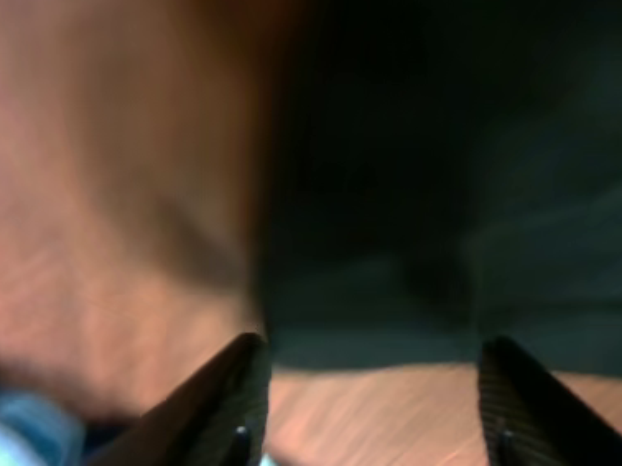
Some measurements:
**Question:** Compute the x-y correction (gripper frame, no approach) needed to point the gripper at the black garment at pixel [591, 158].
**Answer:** Right 36 mm, up 36 mm.

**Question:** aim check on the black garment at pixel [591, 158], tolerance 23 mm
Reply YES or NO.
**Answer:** NO.

